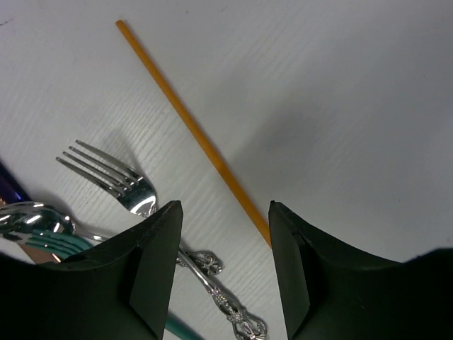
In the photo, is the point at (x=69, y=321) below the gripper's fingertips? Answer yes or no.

yes

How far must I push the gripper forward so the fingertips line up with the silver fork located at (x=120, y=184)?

approximately 3.1 cm

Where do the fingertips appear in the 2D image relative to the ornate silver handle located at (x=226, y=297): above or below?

above

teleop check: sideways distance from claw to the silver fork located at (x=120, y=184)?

left 6.9 cm

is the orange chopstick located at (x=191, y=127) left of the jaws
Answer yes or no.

yes

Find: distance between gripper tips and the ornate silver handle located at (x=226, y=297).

approximately 9.4 cm

